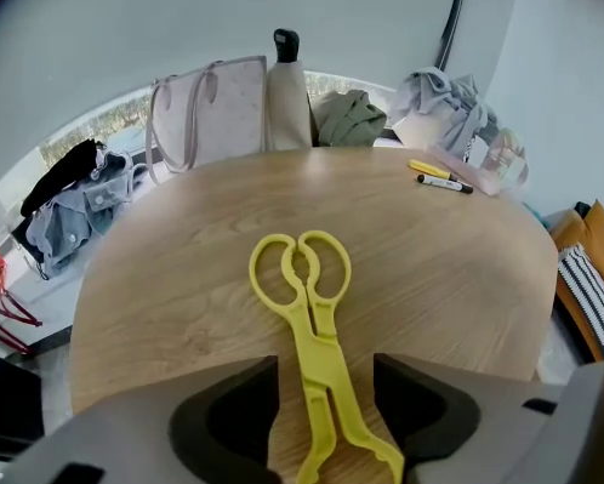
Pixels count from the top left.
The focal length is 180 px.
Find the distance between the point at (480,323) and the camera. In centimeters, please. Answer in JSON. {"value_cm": 10.9}
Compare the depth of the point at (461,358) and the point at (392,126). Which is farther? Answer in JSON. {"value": "point at (392,126)"}
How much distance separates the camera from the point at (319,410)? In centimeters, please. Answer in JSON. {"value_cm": 7.6}
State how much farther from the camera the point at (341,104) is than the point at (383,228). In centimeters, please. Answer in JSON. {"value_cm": 19.9}
